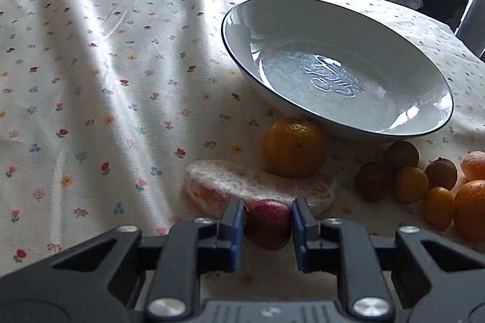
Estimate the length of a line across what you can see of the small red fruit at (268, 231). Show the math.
Actual size ≈ 2.0 cm
Edges: (268, 199), (268, 250)
Size in the image = 250 − 199 = 51 px
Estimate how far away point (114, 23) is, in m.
0.300
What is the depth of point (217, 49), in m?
0.292
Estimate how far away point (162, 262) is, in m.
0.075
